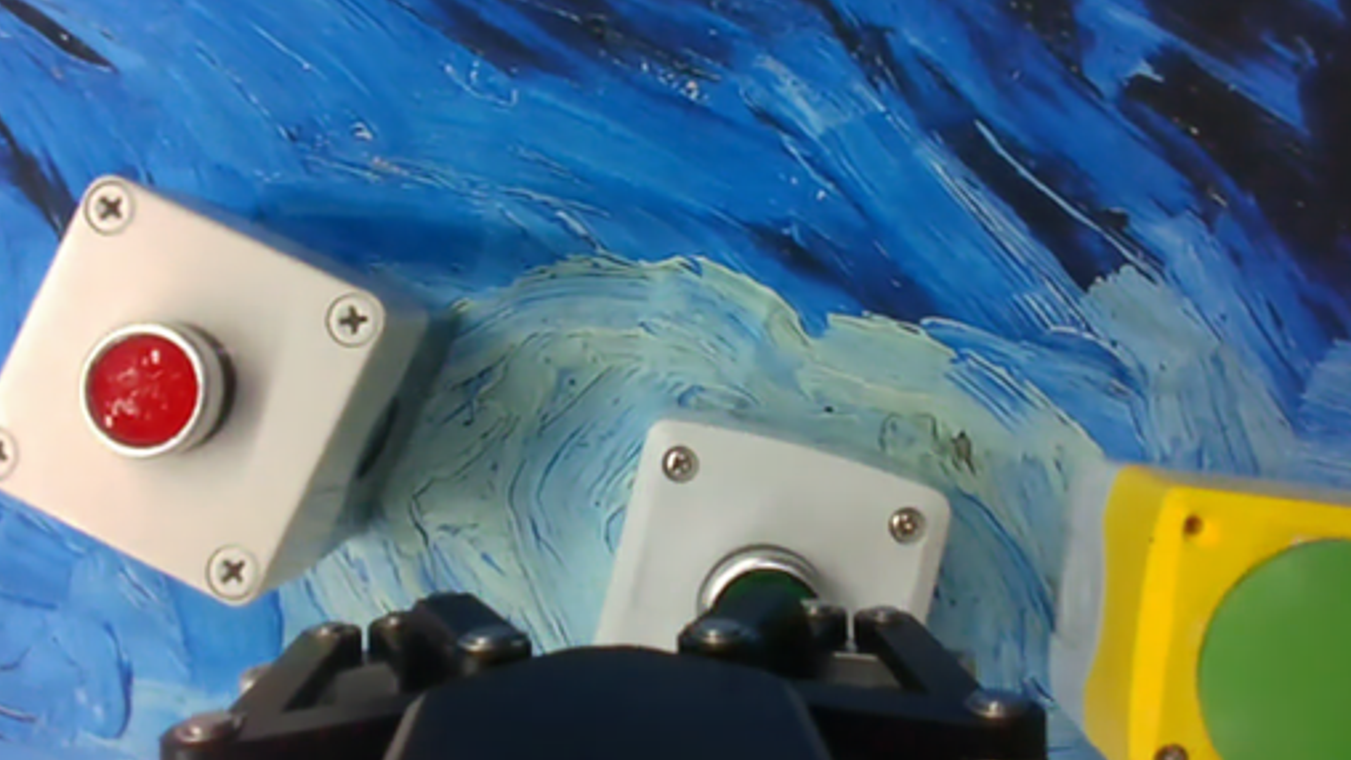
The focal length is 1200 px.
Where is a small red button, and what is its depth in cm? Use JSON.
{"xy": [142, 376], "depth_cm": 25.2}
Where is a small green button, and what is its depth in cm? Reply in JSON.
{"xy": [1336, 647], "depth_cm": 24.8}
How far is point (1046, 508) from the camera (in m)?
0.335
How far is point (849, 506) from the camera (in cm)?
26.6
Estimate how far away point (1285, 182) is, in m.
0.335
